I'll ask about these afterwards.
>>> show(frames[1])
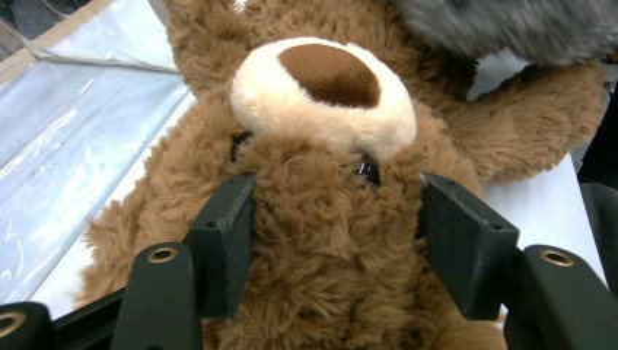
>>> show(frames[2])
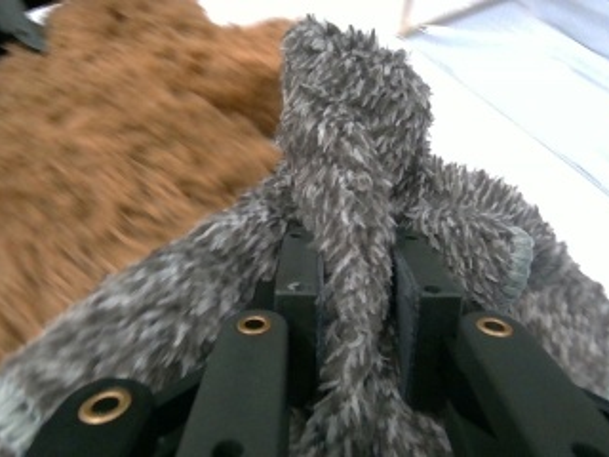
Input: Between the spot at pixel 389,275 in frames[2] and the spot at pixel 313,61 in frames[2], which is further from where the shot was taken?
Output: The spot at pixel 313,61 in frames[2], I'd say.
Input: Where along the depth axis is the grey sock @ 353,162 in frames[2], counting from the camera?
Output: 9 cm or so.
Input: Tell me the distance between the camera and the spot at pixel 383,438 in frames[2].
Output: About 7 cm from the camera.
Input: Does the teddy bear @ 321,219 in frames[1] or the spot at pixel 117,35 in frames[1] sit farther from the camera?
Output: Probably the spot at pixel 117,35 in frames[1].
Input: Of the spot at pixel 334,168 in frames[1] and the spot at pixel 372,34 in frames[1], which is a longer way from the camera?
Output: My answer is the spot at pixel 372,34 in frames[1].
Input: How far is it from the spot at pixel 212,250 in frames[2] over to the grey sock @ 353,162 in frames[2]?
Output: approx 4 cm
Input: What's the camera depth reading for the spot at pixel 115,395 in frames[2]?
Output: Depth: 6 cm.
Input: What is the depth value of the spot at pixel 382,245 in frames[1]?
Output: It's 9 cm away.
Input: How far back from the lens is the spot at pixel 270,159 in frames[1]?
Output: Estimated at 9 cm.
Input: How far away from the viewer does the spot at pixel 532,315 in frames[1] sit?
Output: I'd estimate 6 cm.
